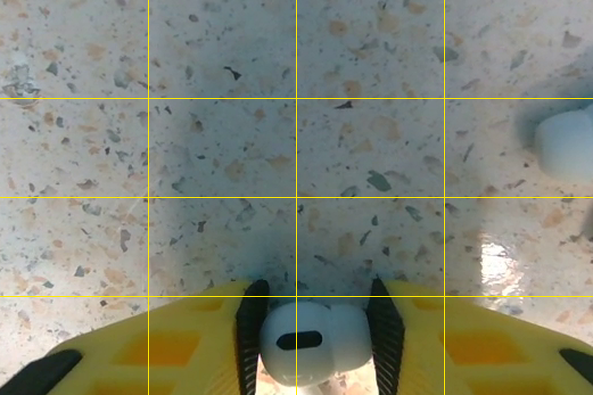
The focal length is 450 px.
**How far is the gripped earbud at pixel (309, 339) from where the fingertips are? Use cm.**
1.0 cm.

